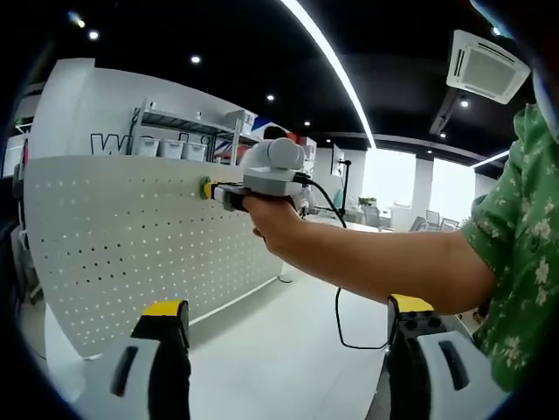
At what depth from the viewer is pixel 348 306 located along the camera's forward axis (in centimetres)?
50.4

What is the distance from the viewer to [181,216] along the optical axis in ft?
1.002

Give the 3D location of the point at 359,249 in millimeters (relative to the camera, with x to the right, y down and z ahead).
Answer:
(76, 35, 176)

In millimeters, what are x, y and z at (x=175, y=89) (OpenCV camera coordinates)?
(-1655, -1878, 1925)

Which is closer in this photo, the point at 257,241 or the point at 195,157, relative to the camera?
the point at 257,241

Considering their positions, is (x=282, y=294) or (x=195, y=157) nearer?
(x=282, y=294)

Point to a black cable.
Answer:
(336,308)

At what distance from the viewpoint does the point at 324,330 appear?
15.66 inches

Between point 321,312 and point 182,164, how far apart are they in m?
0.508

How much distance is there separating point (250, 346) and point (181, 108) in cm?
303.7

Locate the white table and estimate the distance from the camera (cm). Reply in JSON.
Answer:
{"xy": [279, 351], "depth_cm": 32.1}

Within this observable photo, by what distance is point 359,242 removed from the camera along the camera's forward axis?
181mm

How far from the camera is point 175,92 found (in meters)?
1.947

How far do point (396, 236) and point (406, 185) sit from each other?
5871 mm

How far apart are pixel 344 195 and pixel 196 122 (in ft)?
7.163

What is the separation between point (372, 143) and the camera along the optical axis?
15.151ft

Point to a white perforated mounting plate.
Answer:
(113, 235)

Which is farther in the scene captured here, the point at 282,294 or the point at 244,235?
the point at 282,294

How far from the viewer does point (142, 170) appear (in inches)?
8.81

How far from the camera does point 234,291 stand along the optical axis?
1.550ft
